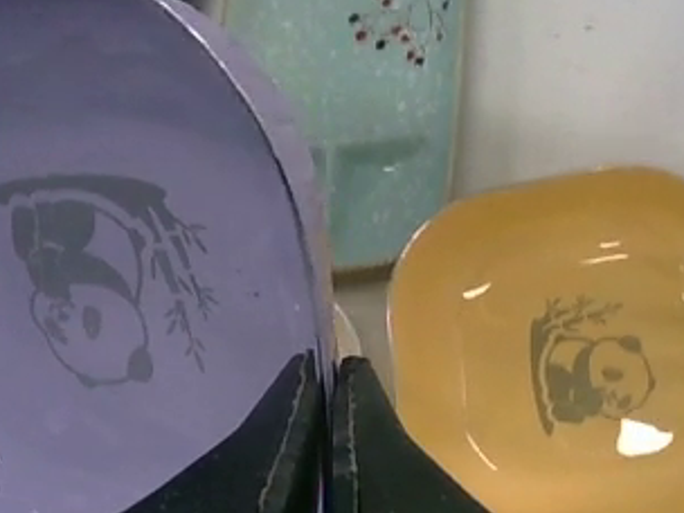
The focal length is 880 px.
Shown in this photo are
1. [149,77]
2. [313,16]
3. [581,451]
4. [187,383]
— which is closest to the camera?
[149,77]

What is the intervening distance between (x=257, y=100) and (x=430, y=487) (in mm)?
86

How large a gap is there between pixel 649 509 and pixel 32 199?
263 millimetres

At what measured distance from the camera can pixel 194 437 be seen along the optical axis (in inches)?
7.60

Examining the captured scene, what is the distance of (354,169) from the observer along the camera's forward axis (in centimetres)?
42.9

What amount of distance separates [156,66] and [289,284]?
0.154 feet

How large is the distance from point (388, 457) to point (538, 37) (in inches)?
14.37

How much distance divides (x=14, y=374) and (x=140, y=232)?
0.06 m

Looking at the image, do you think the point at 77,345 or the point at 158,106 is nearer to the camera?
the point at 158,106

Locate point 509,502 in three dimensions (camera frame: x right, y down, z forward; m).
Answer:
(0.069, 0.102, 0.359)

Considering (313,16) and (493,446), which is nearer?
(493,446)

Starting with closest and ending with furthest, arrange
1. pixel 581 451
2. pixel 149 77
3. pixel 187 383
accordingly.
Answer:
pixel 149 77 → pixel 187 383 → pixel 581 451

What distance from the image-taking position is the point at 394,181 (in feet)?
1.38

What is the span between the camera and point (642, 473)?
0.34 meters

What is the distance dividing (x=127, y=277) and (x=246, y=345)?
0.03 m

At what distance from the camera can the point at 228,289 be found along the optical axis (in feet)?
0.58

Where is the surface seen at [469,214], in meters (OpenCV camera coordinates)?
(0.055, -0.018, 0.377)

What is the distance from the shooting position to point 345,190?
0.43 meters

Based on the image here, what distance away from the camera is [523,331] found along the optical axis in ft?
1.25

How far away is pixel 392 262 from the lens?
0.40 metres

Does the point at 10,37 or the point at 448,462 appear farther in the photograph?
the point at 448,462

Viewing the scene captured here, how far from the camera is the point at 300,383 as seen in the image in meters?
0.12

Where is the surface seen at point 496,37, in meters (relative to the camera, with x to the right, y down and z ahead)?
(0.076, -0.108, 0.436)
